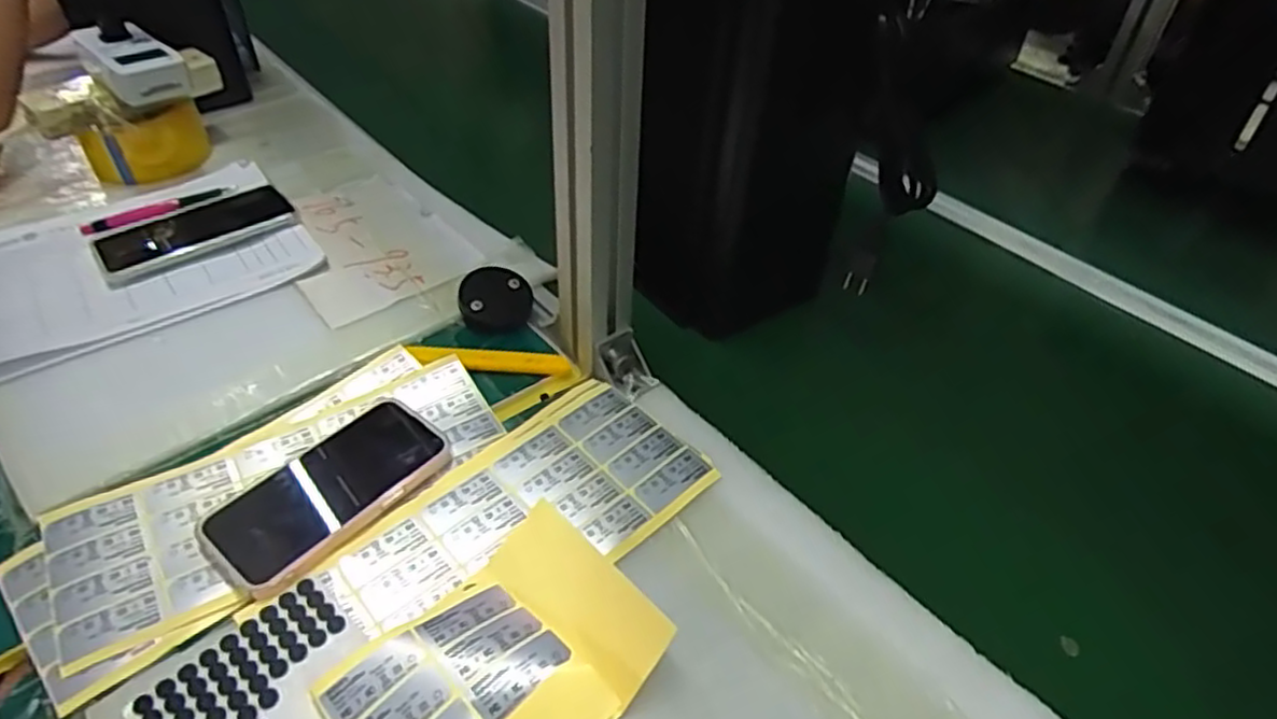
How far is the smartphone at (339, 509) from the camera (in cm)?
49.2
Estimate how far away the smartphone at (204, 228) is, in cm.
69.3
